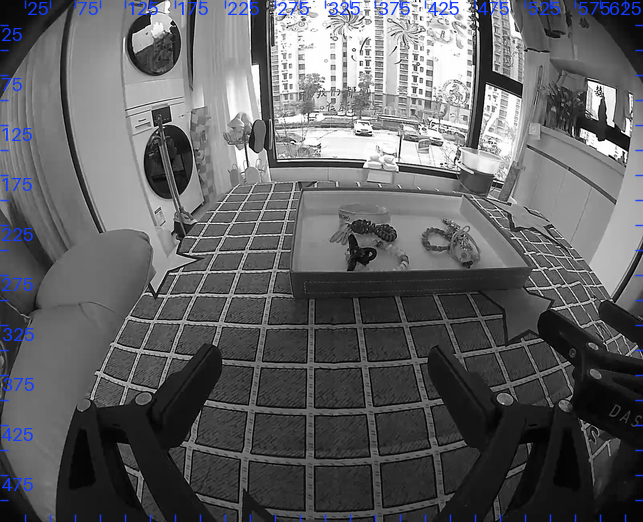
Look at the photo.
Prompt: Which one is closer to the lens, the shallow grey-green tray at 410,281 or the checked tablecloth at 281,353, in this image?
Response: The checked tablecloth is closest.

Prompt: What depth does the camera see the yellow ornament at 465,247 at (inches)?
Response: 11.5 inches, roughly.

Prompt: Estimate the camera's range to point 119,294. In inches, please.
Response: 14.6 inches or so.

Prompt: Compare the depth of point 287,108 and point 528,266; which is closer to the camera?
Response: Point 528,266 is nearer.

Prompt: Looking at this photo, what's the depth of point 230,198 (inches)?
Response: 17.2 inches, roughly.

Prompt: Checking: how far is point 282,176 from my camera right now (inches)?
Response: I'd say 78.9 inches.

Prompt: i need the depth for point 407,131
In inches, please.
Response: 67.5 inches, roughly.

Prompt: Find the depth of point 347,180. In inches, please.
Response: The camera is 77.4 inches from point 347,180.

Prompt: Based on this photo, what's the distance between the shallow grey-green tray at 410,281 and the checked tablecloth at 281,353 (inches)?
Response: Close to 5.3 inches.

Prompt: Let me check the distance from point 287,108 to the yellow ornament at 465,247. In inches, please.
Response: Straight line: 78.2 inches.

